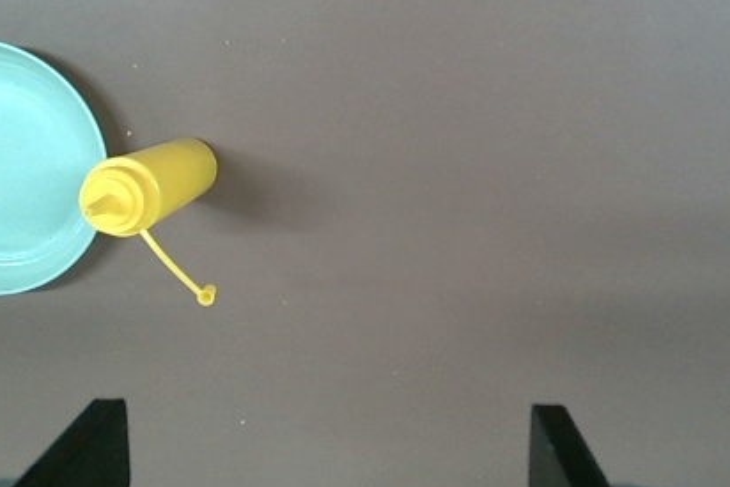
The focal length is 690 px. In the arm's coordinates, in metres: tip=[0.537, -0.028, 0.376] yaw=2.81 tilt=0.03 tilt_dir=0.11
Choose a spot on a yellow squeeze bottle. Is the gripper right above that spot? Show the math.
Yellow squeeze bottle: at (137, 188)
Going straight down, the gripper lands at: (373, 184)
Gap right in the image ≈ -0.129 m
Gap up in the image ≈ 0.022 m
Image right, in the arm's axes = (cos(yaw), sin(yaw)) = (cos(2.81), sin(2.81)) = (-0.946, 0.326)
Image up, in the arm's axes = (-sin(yaw), cos(yaw)) = (-0.326, -0.946)
Move = gap right * image right + gap up * image up = -0.129 * (-0.946, 0.326) + 0.022 * (-0.326, -0.946) = (0.115, -0.063) m
New position = tip + move = (0.537, -0.028) + (0.115, -0.063) = (0.652, -0.091) m
Distance to move = sqrt(0.115^2 + (-0.063)^2) = 0.131 m
Lined up (within 0.02 m)? 0.131 >= 0.02, so no
